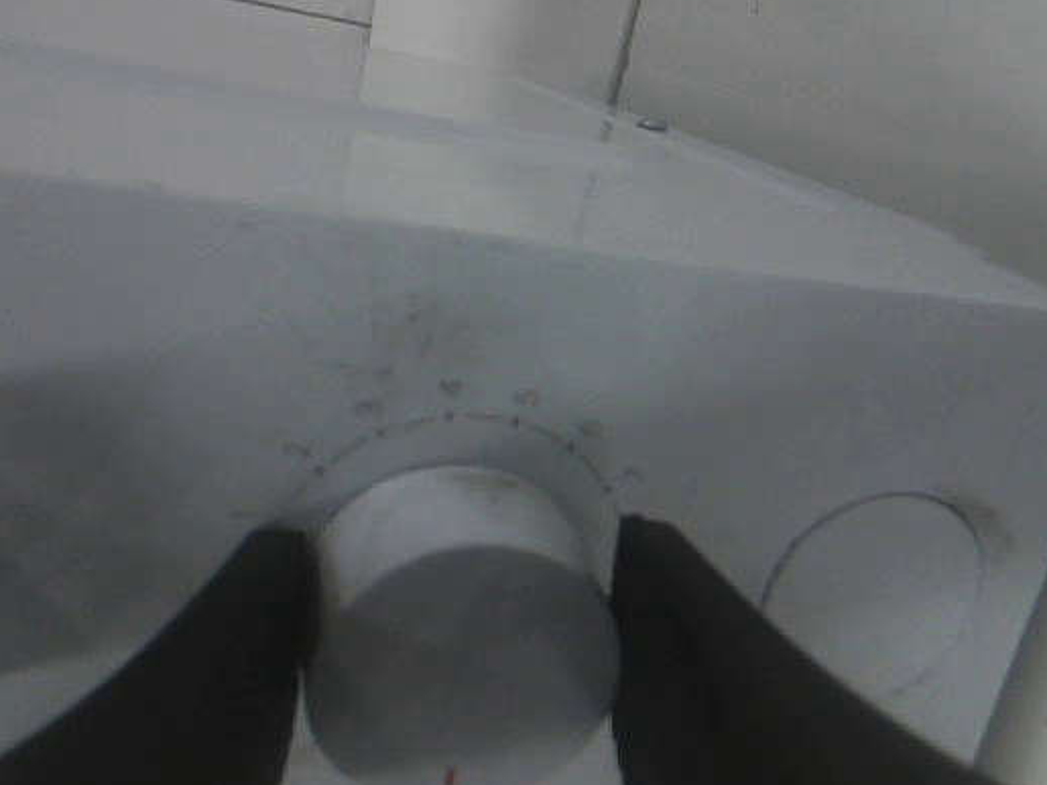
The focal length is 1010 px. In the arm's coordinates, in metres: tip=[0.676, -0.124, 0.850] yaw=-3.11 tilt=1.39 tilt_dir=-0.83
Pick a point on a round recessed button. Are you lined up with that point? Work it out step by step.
Round recessed button: at (881, 590)
Spot straight below the gripper: (454, 599)
Offset right in the image ~ -0.004 m
Offset up in the image ~ 0.006 m
Image right, in the arm's axes = (cos(yaw), sin(yaw)) = (cos(-3.11), sin(-3.11)) = (-1.000, -0.032)
Image up, in the arm's axes = (-sin(yaw), cos(yaw)) = (0.032, -1.000)
Move = offset right * image right + offset up * image up = -0.004 * (-1.000, -0.032) + 0.006 * (0.032, -1.000) = (0.004, -0.006) m
Goal = tip + move = (0.676, -0.124) + (0.004, -0.006) = (0.680, -0.130) m
Length of the move = sqrt(0.004**2 + (-0.006)**2) = 0.007 m
Lined up (within 0.02 m)? 0.007 < 0.02, so yes
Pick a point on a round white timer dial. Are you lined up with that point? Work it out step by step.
Round white timer dial: at (458, 627)
Spot straight below the gripper: (454, 599)
Offset right in the image ~ 0.009 m
Offset up in the image ~ -0.005 m
Image right, in the arm's axes = (cos(yaw), sin(yaw)) = (cos(-3.11), sin(-3.11)) = (-1.000, -0.032)
Image up, in the arm's axes = (-sin(yaw), cos(yaw)) = (0.032, -1.000)
Move = offset right * image right + offset up * image up = 0.009 * (-1.000, -0.032) + (-0.005) * (0.032, -1.000) = (-0.009, 0.005) m
Goal = tip + move = (0.676, -0.124) + (-0.009, 0.005) = (0.667, -0.119) m
Length of the move = sqrt((-0.009)**2 + 0.005**2) = 0.010 m
Lined up (within 0.02 m)? 0.010 < 0.02, so yes
